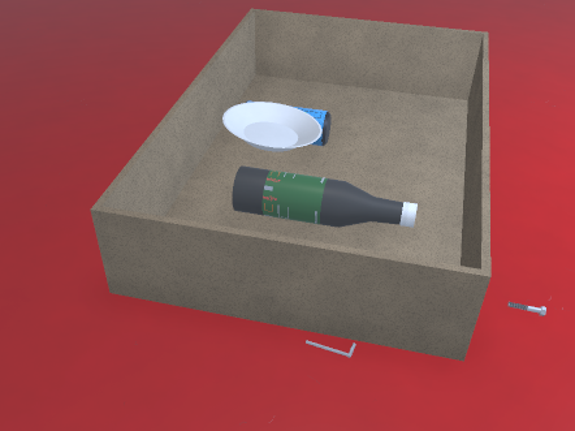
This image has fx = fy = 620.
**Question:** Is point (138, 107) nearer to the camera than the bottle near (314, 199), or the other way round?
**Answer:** The bottle near (314, 199).

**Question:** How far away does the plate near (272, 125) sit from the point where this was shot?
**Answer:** About 93.0 cm.

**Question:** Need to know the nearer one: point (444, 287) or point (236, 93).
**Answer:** Point (444, 287).

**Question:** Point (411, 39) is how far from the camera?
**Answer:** About 106.2 cm.

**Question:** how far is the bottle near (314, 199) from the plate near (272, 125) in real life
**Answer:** About 19.8 cm.

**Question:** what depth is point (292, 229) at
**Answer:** About 80.6 cm.

